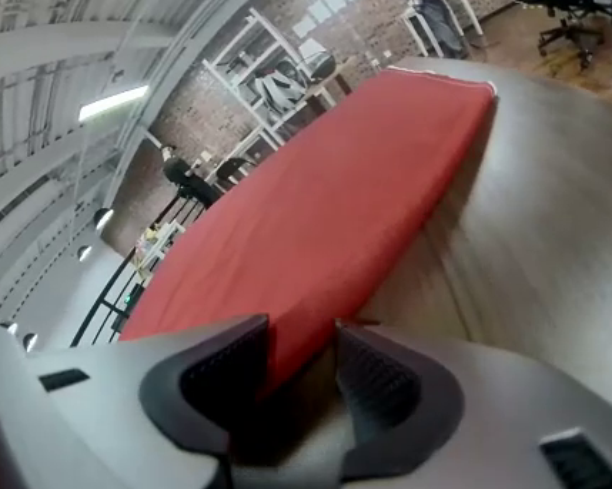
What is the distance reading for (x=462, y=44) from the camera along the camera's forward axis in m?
1.75

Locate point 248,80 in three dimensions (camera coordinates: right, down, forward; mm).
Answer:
(-907, -2559, 2708)

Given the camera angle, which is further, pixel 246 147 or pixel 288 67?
pixel 246 147

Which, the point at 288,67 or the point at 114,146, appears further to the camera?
the point at 114,146

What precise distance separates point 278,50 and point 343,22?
104.9 cm

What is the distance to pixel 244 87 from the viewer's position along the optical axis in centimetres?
277.1

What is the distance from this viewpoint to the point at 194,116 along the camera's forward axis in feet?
10.47

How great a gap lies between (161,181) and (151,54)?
2.74 meters

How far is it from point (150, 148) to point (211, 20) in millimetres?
2835

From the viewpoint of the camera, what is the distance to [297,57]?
7.027ft

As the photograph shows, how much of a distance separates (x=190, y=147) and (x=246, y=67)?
2098 mm

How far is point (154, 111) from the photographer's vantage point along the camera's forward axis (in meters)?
3.04

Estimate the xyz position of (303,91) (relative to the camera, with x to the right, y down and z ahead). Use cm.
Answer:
(-1.9, -121.9, 145.3)

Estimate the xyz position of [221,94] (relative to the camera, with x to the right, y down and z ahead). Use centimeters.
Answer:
(-143.8, -249.6, 292.7)

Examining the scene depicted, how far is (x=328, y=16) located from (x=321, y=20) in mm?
124

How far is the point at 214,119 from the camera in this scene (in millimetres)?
3233

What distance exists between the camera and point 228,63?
246.7cm

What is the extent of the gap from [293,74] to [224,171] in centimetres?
135.7

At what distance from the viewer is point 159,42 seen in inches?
66.43

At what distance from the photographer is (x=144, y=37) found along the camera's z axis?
1419 mm
